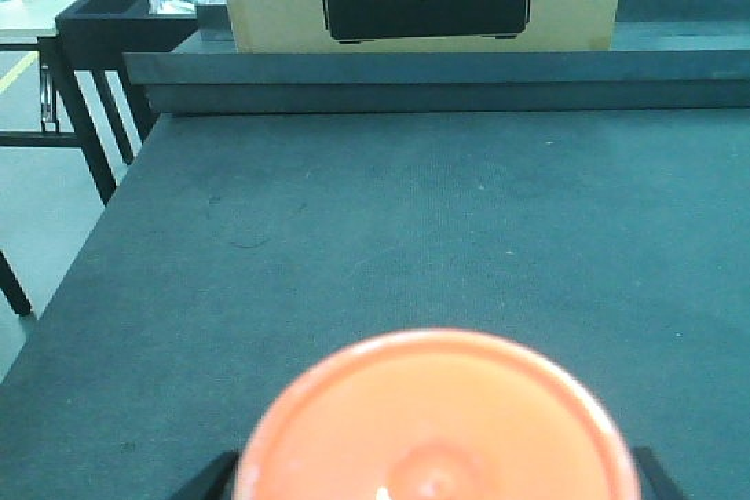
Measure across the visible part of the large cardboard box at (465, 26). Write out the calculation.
Physical size ≈ 44.7 cm
Edge pixels: (233, 26), (613, 26)
Size in pixels = 613 - 233 = 380 px
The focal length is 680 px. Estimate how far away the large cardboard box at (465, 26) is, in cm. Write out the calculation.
Distance from the camera = focal length × physical size / size in pixels = 680 × 44.7 / 380 = 80.0 cm
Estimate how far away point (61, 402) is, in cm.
53.6
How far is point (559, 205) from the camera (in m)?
0.720
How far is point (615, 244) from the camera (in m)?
0.671
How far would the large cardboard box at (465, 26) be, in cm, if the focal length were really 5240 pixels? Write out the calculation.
Distance from the camera = focal length × physical size / size in pixels = 5240 × 44.7 / 380 = 616.4 cm
